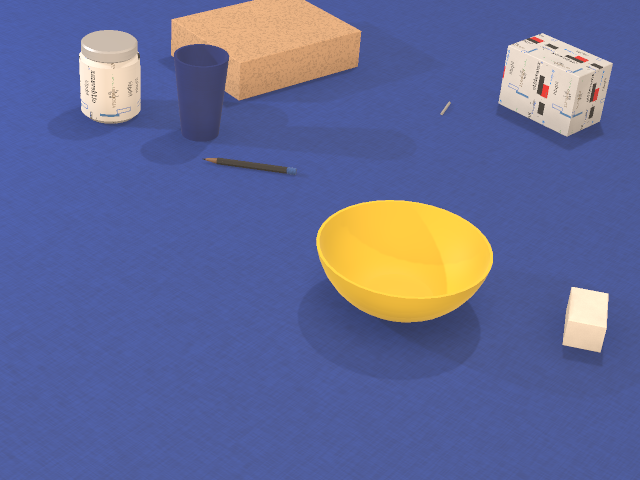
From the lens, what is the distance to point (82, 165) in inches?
54.70

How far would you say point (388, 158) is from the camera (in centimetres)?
145.6

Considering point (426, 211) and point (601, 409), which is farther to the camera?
point (426, 211)

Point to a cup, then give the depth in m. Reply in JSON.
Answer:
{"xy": [200, 89], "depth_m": 1.411}

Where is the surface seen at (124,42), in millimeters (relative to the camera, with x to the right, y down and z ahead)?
(-236, -239, 1450)

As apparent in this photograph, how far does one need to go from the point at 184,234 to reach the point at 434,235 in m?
0.266

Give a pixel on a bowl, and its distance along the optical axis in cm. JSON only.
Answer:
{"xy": [403, 259], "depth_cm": 125.3}

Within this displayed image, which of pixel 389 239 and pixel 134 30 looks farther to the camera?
pixel 134 30

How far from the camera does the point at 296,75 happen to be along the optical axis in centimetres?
160.0

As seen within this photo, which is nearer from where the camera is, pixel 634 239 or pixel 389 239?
pixel 389 239

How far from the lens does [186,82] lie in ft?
4.625

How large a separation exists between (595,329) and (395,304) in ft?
0.649

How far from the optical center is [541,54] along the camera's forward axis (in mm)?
1540

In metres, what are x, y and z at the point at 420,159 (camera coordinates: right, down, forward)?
(0.122, -0.098, 1.459)

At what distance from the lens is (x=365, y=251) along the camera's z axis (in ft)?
4.089

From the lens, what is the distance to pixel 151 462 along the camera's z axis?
0.993m

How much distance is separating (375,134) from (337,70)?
17.9cm

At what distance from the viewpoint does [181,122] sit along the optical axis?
57.30 inches

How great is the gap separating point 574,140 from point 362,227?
41.4 cm
